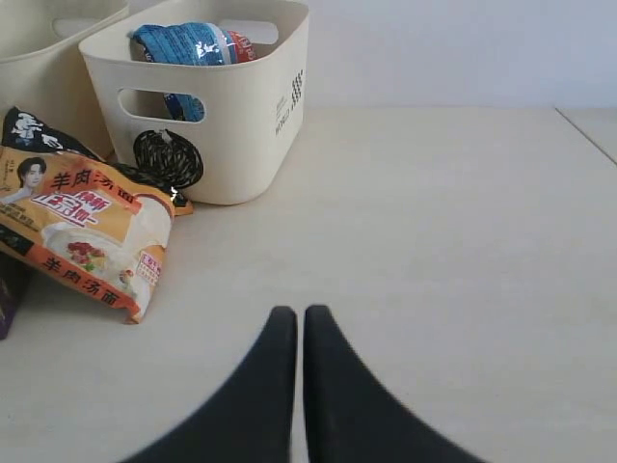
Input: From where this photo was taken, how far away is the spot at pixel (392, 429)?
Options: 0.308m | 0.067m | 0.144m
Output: 0.067m
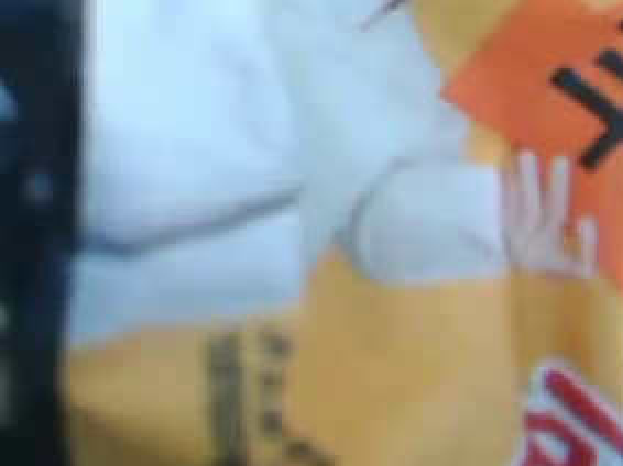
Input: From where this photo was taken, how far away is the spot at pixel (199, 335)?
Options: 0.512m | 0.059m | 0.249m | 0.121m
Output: 0.059m
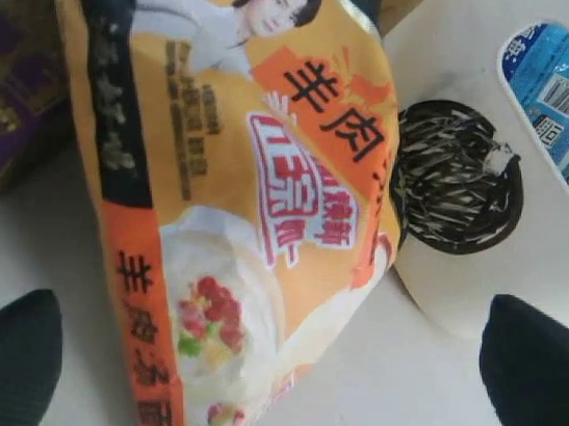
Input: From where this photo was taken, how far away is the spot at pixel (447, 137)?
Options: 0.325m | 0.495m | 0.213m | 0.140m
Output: 0.213m
